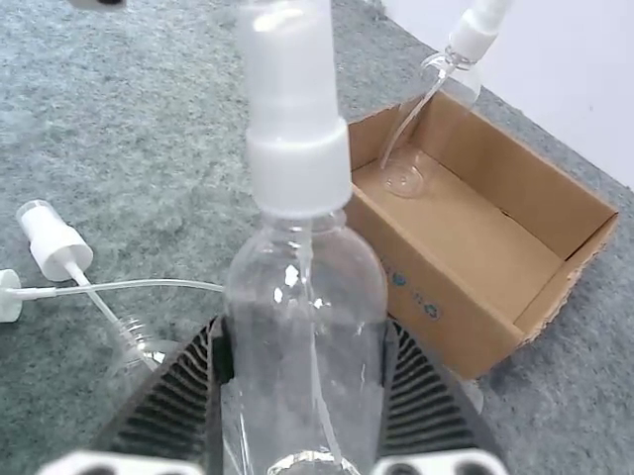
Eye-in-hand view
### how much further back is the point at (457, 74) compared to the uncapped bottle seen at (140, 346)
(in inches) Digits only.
2.7

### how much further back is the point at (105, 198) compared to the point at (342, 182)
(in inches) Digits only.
6.2

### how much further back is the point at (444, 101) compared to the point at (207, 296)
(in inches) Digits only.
2.3

